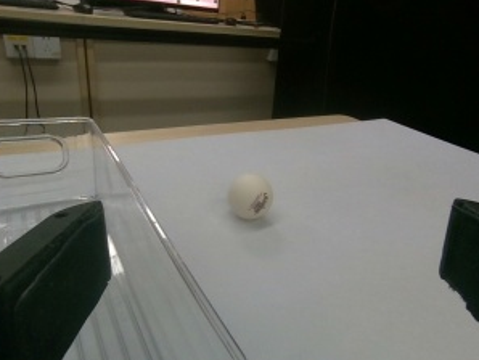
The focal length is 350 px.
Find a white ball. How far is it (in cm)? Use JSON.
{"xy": [249, 195], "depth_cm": 29.2}
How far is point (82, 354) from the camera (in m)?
0.180
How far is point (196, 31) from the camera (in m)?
1.364
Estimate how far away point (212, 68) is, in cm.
165.0
